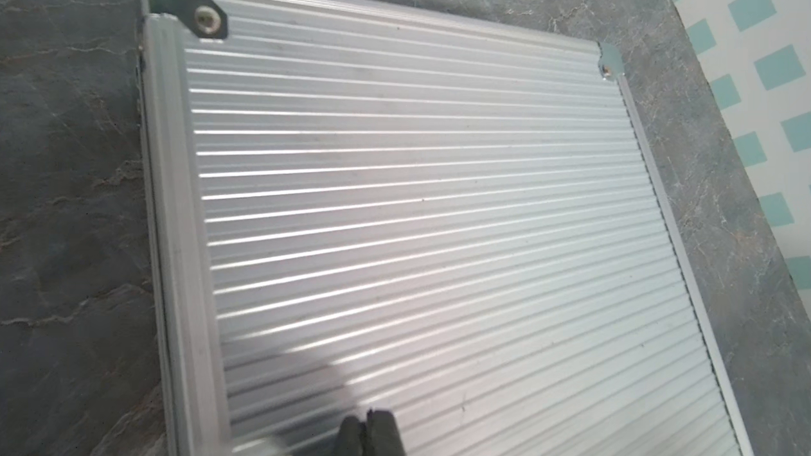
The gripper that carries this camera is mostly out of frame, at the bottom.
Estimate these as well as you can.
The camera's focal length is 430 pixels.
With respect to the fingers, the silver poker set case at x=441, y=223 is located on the right.
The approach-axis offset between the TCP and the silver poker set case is 50 millimeters.
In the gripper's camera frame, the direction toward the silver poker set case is up.
